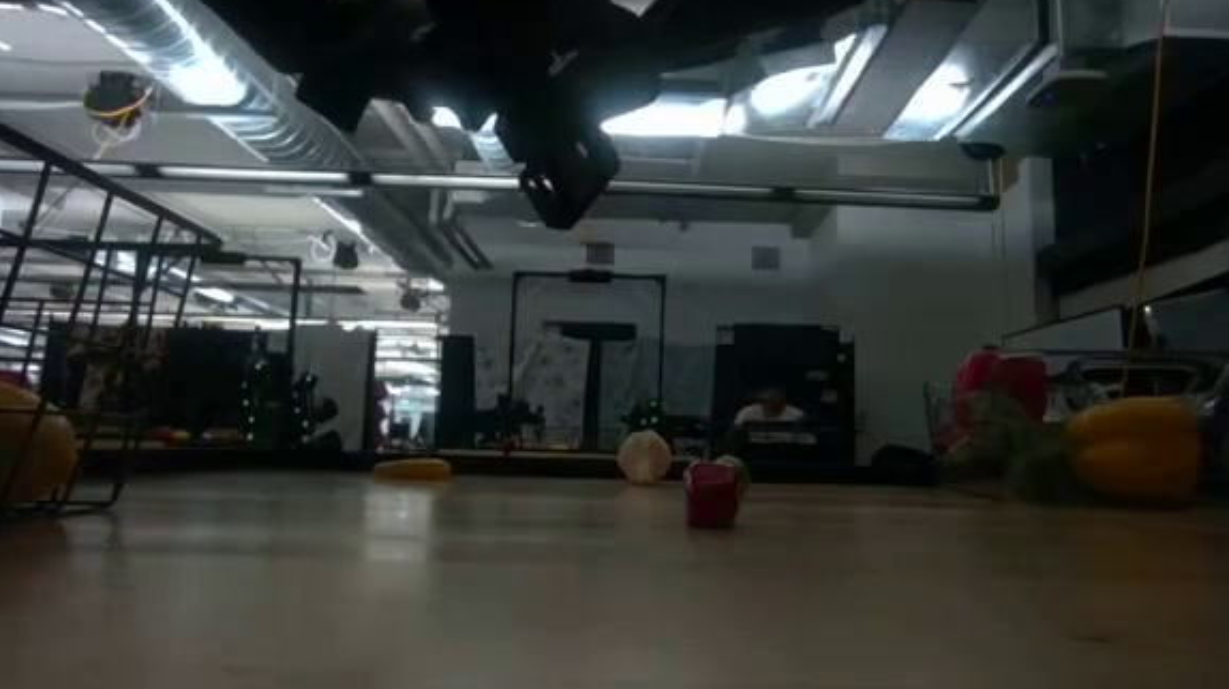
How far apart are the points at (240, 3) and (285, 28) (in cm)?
2.2
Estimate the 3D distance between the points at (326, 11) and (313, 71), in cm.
3.1
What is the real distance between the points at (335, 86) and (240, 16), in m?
0.051
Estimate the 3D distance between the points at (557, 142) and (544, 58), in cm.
6.7
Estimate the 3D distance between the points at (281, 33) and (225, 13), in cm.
2.6
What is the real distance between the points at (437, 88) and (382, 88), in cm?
5.3
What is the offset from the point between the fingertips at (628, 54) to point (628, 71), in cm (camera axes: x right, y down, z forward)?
0.0, 0.8, -0.3
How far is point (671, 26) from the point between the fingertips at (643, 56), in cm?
1.6
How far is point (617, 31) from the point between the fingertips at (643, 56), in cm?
1.7
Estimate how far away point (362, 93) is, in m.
0.379
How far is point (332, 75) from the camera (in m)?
0.376
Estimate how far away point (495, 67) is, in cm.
33.5
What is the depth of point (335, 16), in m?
0.352
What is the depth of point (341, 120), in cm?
38.9
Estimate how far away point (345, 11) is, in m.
0.347
